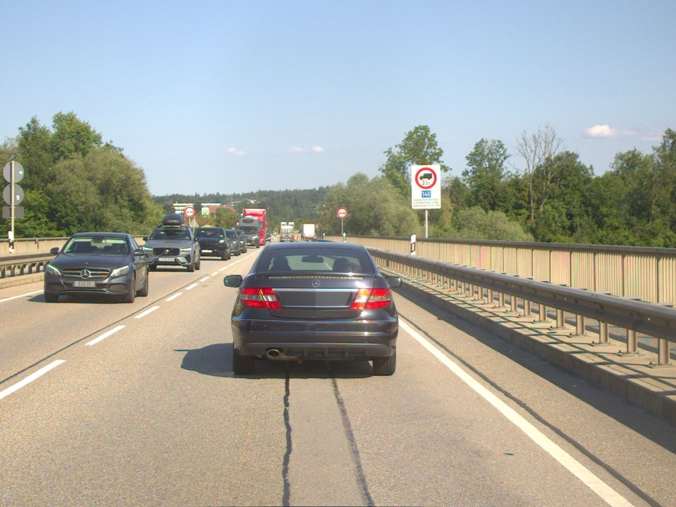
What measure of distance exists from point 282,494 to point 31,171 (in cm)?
3304

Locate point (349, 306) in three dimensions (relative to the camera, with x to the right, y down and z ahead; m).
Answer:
(0.11, 0.50, 13.75)

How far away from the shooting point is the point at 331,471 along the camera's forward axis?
9.06 m

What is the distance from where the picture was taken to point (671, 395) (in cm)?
1195

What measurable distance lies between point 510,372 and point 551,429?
4331 millimetres

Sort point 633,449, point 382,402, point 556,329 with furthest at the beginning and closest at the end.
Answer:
1. point 556,329
2. point 382,402
3. point 633,449

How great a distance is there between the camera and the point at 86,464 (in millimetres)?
9268

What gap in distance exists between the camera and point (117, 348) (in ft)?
58.4

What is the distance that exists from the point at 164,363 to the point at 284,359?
9.20ft

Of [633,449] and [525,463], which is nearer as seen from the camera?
[525,463]

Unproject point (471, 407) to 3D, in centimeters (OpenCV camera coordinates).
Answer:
(115, 131, 1245)

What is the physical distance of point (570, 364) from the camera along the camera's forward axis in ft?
52.2

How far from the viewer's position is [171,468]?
29.6ft

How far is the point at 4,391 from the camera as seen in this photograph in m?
13.3

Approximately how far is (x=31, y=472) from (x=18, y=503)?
96 cm

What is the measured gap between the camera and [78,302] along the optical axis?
28.1m

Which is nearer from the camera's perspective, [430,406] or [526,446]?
[526,446]

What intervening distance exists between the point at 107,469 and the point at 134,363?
7.09 m

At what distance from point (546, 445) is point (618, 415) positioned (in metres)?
2.00

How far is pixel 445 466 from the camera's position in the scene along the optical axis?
9.37 m

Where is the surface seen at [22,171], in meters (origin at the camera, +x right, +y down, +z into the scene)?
(-8.76, -2.26, 39.99)

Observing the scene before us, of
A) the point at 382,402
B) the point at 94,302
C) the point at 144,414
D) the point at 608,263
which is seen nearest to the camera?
the point at 144,414

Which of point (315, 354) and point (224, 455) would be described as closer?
point (224, 455)
